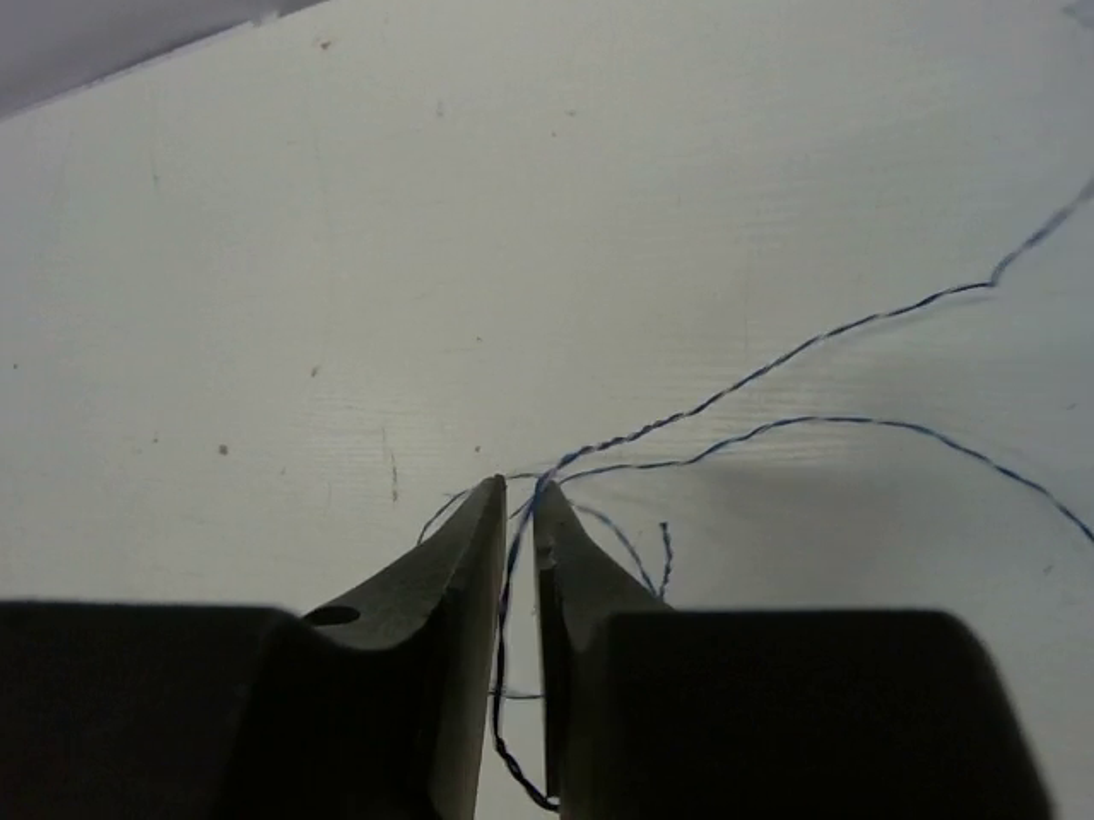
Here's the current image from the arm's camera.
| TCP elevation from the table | 11 cm. |
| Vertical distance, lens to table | 24 cm. |
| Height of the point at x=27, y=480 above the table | 0 cm. |
